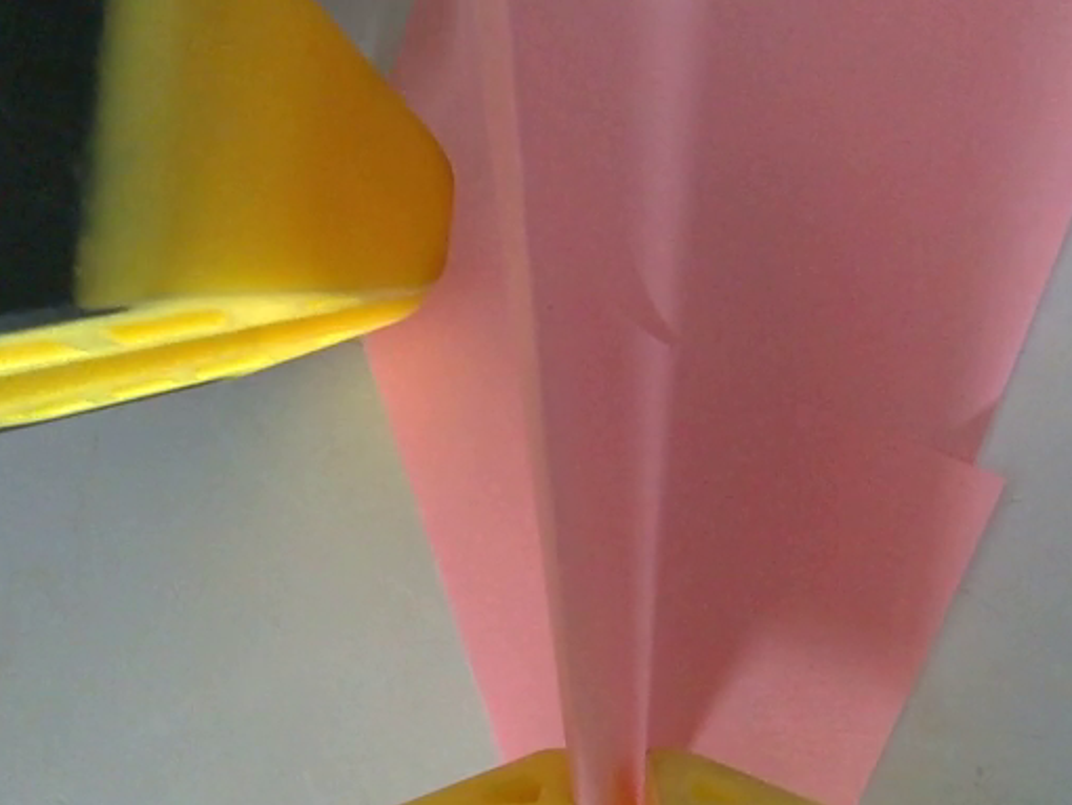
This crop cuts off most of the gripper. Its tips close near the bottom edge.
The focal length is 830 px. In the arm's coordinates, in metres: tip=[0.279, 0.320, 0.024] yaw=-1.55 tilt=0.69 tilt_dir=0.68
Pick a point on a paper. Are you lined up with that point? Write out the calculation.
Paper: at (818, 305)
Spot straight below the gripper: (638, 775)
Gap right in the image ≈ 0.023 m
Gap up in the image ≈ 0.055 m
Image right, in the arm's axes = (cos(yaw), sin(yaw)) = (cos(-1.55), sin(-1.55)) = (0.021, -1.000)
Image up, in the arm's axes = (-sin(yaw), cos(yaw)) = (1.000, 0.021)
Move = gap right · image right + gap up · image up = 0.023 · (0.021, -1.000) + 0.055 · (1.000, 0.021) = (0.055, -0.022) m
New position = tip + move = (0.279, 0.320) + (0.055, -0.022) = (0.334, 0.298) m
Distance to move = √(0.055² + (-0.022)²) = 0.059 m
Lined up (within 0.02 m)? 0.059 ≥ 0.02, so no
